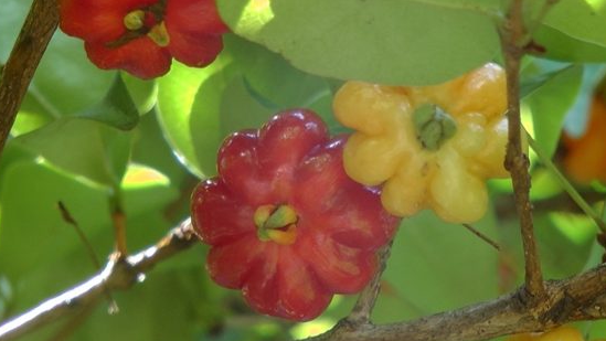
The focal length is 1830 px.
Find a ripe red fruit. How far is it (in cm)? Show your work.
Location: (288, 217)
Edges: (246, 131), (328, 304)
Size in the image = sqrt((328 - 246)^2 + (304 - 131)^2) = 191 px
Physical size: about 2.6 cm
Depth = focal length * physical size / size in the image = 1830 * 2.6 / 191 = 24.9 cm
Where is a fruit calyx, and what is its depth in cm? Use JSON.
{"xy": [145, 24], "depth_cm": 24.6}
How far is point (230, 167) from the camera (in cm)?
24.9
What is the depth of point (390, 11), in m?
0.23
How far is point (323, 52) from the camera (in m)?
0.23
